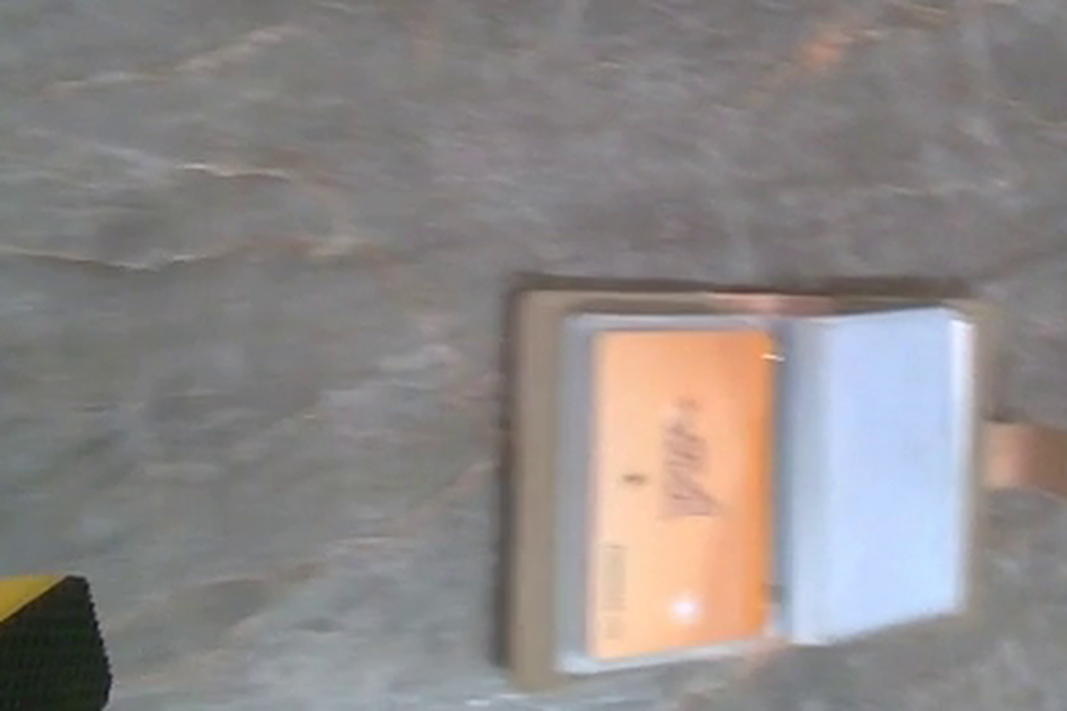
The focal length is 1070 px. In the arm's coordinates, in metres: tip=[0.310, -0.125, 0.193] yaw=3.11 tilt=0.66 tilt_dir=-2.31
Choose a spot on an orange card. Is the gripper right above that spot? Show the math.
Orange card: pixel (680, 492)
Spot straight below the gripper: (287, 408)
Error right in the image ≈ 0.101 m
Error up in the image ≈ -0.028 m
Image right, in the arm's axes = (cos(yaw), sin(yaw)) = (cos(3.11), sin(3.11)) = (-1.000, 0.032)
Image up, in the arm's axes = (-sin(yaw), cos(yaw)) = (-0.032, -1.000)
Move = error right · image right + error up · image up = 0.101 · (-1.000, 0.032) + (-0.028) · (-0.032, -1.000) = (-0.100, 0.031) m
Target = tip + move = (0.310, -0.125) + (-0.100, 0.031) = (0.210, -0.094) m
Distance to move = √((-0.100)² + 0.031²) = 0.105 m
Lined up (within 0.02 m)? 0.105 ≥ 0.02, so no
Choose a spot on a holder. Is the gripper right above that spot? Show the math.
Holder: pixel (878, 462)
Spot straight below the gripper: (287, 408)
Error right in the image ≈ 0.167 m
Error up in the image ≈ -0.025 m
Image right, in the arm's axes = (cos(yaw), sin(yaw)) = (cos(3.11), sin(3.11)) = (-1.000, 0.032)
Image up, in the arm's axes = (-sin(yaw), cos(yaw)) = (-0.032, -1.000)
Move = error right · image right + error up · image up = 0.167 · (-1.000, 0.032) + (-0.025) · (-0.032, -1.000) = (-0.166, 0.030) m
Target = tip + move = (0.310, -0.125) + (-0.166, 0.030) = (0.144, -0.095) m
Distance to move = √((-0.166)² + 0.030²) = 0.169 m
Lined up (within 0.02 m)? 0.169 ≥ 0.02, so no
